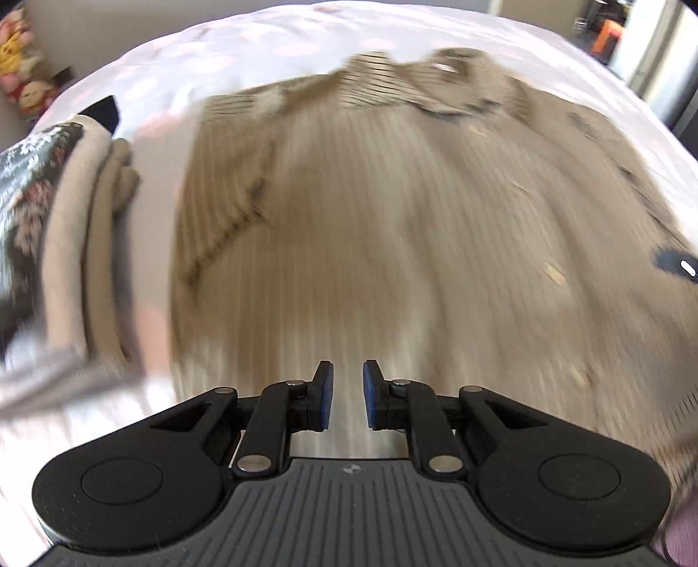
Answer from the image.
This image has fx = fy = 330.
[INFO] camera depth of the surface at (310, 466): 0.060 m
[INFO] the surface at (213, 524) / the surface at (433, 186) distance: 0.327 m
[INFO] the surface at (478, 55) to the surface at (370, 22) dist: 0.315 m
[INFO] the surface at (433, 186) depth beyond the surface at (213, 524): 0.270 m
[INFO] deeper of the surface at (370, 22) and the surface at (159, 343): the surface at (370, 22)
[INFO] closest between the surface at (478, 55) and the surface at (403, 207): the surface at (403, 207)
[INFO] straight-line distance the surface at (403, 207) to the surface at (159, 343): 0.256 m
